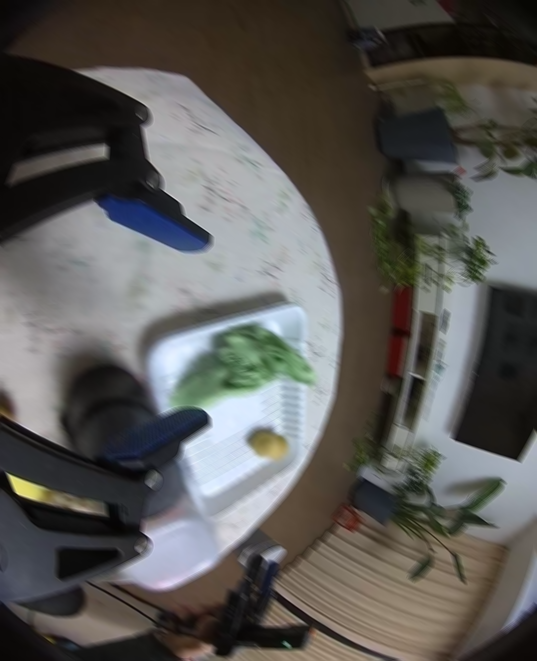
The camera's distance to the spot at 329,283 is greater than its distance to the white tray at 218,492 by 75 mm.
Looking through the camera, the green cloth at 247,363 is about 246 mm away.
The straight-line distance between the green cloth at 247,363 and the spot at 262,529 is 1628 mm.
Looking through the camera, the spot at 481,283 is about 1338 mm away.
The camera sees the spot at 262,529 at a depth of 1272 mm.
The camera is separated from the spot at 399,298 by 1691 mm.
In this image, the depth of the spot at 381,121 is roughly 1189 mm.
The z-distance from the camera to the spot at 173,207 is 80 mm.
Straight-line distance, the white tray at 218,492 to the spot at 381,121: 2038 mm.
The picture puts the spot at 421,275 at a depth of 1391 mm.
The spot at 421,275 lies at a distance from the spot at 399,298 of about 325 mm.
